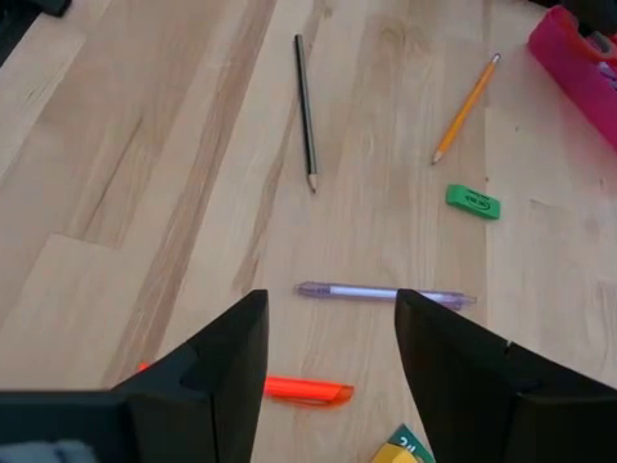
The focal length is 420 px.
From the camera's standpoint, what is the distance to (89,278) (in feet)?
0.872

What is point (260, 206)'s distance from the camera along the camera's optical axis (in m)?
0.320

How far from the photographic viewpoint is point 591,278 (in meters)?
0.378

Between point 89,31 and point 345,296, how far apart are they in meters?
0.308

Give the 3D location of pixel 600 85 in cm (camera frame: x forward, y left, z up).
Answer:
(45.2, -31.0, 15.5)

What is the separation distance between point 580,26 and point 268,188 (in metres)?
0.376

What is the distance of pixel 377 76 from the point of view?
1.353 ft

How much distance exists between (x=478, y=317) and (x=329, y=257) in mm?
127

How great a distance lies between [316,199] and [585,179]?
289 mm

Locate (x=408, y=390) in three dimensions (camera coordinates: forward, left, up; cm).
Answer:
(29.2, -6.9, -11.1)

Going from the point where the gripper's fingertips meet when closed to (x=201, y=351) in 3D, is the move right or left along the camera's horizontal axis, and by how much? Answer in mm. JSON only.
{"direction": "left", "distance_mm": 24}

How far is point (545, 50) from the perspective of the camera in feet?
1.573

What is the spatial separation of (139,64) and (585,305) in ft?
1.417

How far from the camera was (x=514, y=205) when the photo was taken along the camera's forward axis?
0.390 metres

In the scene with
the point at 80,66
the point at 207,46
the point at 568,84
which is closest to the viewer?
the point at 80,66

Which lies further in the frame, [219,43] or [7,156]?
[219,43]

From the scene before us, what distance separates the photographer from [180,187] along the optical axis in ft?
1.015

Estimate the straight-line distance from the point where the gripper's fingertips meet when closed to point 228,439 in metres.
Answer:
0.050

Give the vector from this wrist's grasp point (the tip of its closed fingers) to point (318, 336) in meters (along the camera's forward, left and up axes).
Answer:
(0.182, -0.001, -0.054)

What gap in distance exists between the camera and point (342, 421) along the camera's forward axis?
0.272 m

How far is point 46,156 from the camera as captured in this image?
292mm

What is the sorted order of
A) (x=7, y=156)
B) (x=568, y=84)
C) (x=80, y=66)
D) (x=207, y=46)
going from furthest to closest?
(x=568, y=84) > (x=207, y=46) > (x=80, y=66) > (x=7, y=156)

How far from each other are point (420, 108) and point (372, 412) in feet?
0.923

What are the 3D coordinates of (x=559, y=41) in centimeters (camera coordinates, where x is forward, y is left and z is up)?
(46.4, -27.4, 20.7)

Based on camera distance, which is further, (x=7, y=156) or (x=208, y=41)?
(x=208, y=41)

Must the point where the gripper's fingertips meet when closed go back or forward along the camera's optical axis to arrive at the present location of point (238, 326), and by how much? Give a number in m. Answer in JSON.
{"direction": "back", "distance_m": 0.028}

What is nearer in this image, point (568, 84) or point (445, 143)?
point (445, 143)
